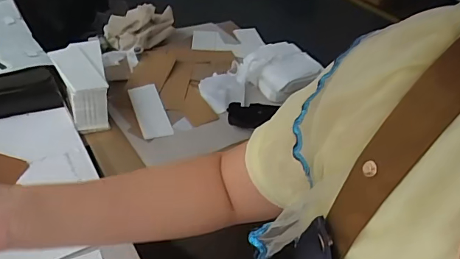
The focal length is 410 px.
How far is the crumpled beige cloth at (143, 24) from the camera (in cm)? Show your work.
Opposite edges: (105, 39), (173, 15)
Physical size ≈ 16.0 cm
Apparent size = sqrt((173 - 105)^2 + (39 - 15)^2) = 72 px
Depth = focal length * physical size / apparent size = 410 * 16.0 / 72 = 91.1 cm
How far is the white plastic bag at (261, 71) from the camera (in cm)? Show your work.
Opposite edges: (212, 108), (308, 54)
Physical size ≈ 21.8 cm
Apparent size = sqrt((308 - 212)^2 + (108 - 54)^2) = 110 px
Depth = focal length * physical size / apparent size = 410 * 21.8 / 110 = 81.3 cm
